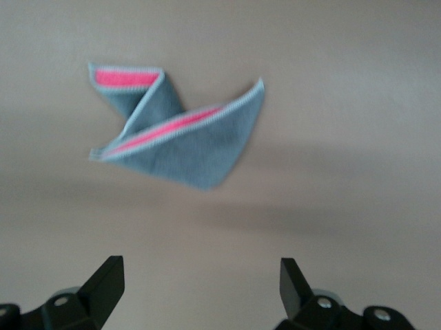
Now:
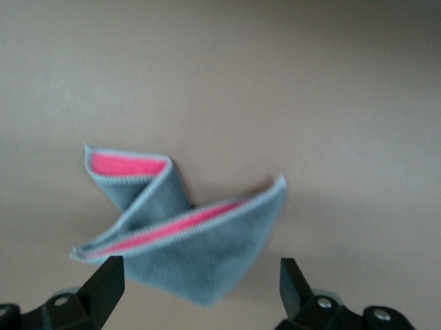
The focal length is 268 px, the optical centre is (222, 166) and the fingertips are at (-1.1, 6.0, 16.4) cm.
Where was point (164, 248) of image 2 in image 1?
[163, 144]
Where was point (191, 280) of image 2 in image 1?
[188, 169]
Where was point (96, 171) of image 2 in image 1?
[100, 84]
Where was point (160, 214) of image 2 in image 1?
[158, 117]
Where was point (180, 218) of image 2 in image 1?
[175, 119]
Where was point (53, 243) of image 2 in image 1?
[73, 149]
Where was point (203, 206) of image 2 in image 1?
[194, 109]
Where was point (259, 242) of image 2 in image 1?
[243, 136]
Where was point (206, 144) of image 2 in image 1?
[192, 55]
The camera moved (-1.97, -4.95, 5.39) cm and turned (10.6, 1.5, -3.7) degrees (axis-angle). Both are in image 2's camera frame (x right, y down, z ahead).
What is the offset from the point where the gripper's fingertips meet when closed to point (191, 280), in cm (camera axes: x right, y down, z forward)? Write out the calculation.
In image 1: (188, 169)
Lens distortion: small
Without the rotation = (188, 169) rotated by (-10.6, -1.5, 3.7) degrees = (178, 217)
Disparity in y = 217 − 280 = -63 px
Pixels from centre = 217 − 166 = 51 px
Depth = (focal length × move down − pixels from centre × move ahead) / disparity = (268 × (-4.95) − 51 × 5.39) / (-63) = (-1326.6 − 274.89) / (-63) = -1601.49 / (-63) = 25.4 cm
Right of the camera ≈ -3.0 cm
Down from the camera ≈ 11.0 cm
Offset = (right, down, depth) − fingertips = (-3.0, 11.0, 25.4) − (-1.1, 6.0, 16.4) = (-1.9, 5.0, 9.0) cm
Between the fingers? no
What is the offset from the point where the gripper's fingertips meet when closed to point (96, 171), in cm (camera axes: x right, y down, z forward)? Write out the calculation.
In image 1: (100, 84)
Lens distortion: small
Without the rotation = (100, 84) rotated by (-10.6, -1.5, 3.7) degrees = (100, 128)
Disparity in y = 128 − 171 = -43 px
Pixels from centre = 128 − 166 = -38 px
Depth = (focal length × move down − pixels from centre × move ahead) / disparity = (268 × (-4.95) − (-38) × 5.39) / (-43) = (-1326.6 − (-204.82)) / (-43) = -1121.78 / (-43) = 26.1 cm
Right of the camera = (x − centre x) × depth / focal length = (96 − 222) × 26.1 / 268 = -12.3 cm
Down from the camera = (y − centre y) × depth / focal length = (171 − 166) × 26.1 / 268 = 0.5 cm
Offset = (right, down, depth) − fingertips = (-12.3, 0.5, 26.1) − (-1.1, 6.0, 16.4) = (-11.2, -5.5, 9.7) cm
Between the fingers? no
